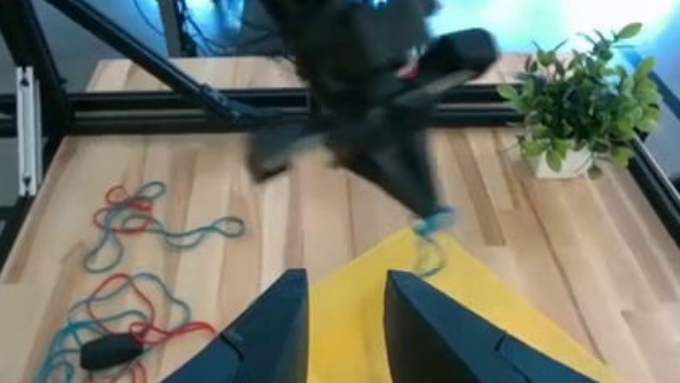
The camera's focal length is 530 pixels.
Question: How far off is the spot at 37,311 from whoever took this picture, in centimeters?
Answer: 49 centimeters

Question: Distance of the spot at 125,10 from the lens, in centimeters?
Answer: 242 centimeters

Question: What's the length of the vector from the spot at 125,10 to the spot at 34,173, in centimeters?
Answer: 209 centimeters

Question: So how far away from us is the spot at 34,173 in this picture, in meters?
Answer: 0.61 meters

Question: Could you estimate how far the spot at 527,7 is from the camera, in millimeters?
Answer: 2868 millimeters

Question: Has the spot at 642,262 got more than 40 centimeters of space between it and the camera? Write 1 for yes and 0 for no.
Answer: 1

